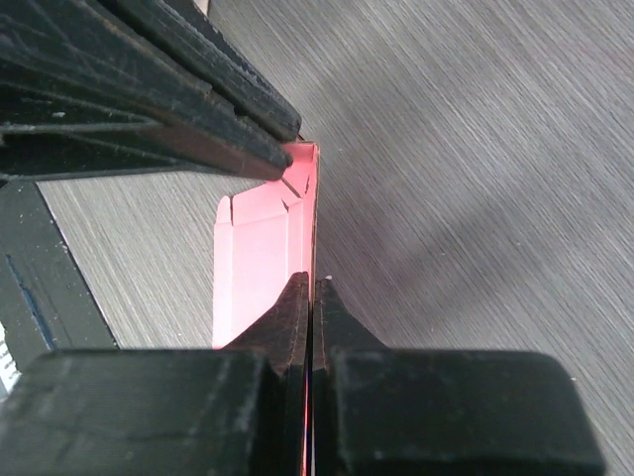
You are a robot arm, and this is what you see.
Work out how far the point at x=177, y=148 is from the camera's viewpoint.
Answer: 103 mm
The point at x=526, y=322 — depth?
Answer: 255 mm
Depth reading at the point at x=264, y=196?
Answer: 292 mm
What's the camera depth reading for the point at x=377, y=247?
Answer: 281 mm
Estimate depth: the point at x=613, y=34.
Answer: 248 mm
